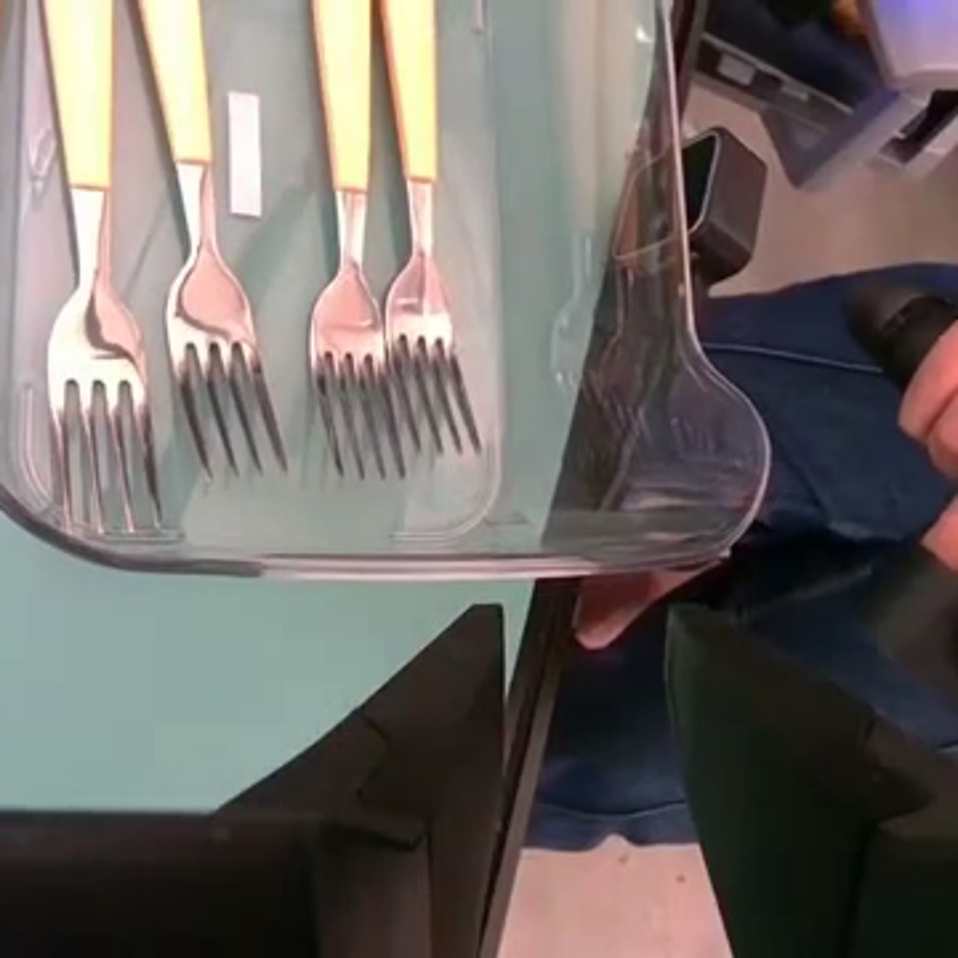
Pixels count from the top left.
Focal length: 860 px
Prompt: Viewing this photo the right way up, on which side of the silver fork near [97, 360] does the iridescent fork near [432, 400] appear: right or left?
Response: right

Prompt: After swapping the silver fork near [97, 360] with the iridescent fork near [432, 400], is the iridescent fork near [432, 400] on the left or right side of the silver fork near [97, 360], as seen by the camera?
Response: left

